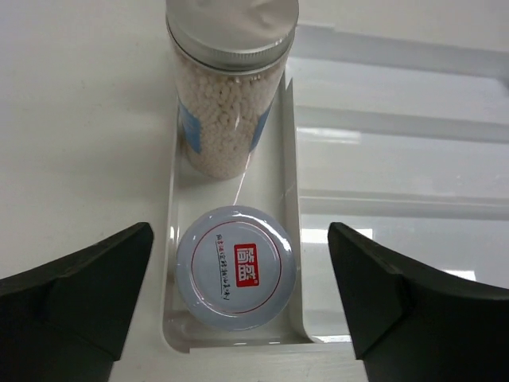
The fingertips would come level with the grey-lidded jar at (x=232, y=44) after a forward move of five centimetres.
The lid at (x=235, y=270) lies roughly two centimetres from the fingertips.
